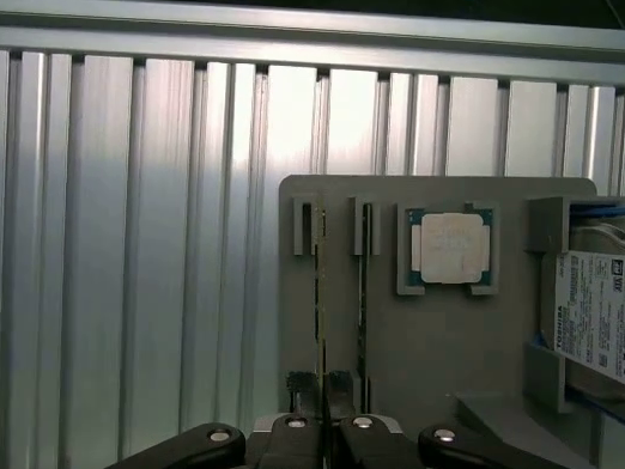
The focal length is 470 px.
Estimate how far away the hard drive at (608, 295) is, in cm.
24.4
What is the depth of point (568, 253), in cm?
26.9
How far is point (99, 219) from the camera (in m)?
0.307
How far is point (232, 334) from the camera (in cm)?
31.0
